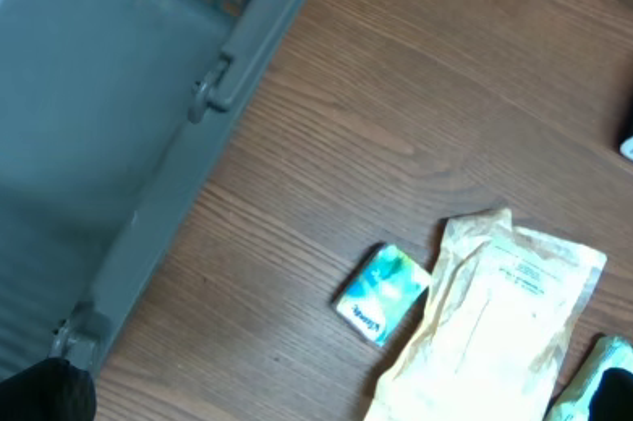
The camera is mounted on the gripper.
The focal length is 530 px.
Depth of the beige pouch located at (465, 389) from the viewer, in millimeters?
436
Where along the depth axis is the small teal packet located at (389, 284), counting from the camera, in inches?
17.3
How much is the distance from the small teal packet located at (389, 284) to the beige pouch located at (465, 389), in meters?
0.108
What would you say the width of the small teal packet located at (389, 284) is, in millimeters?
50
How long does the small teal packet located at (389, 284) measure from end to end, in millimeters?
73
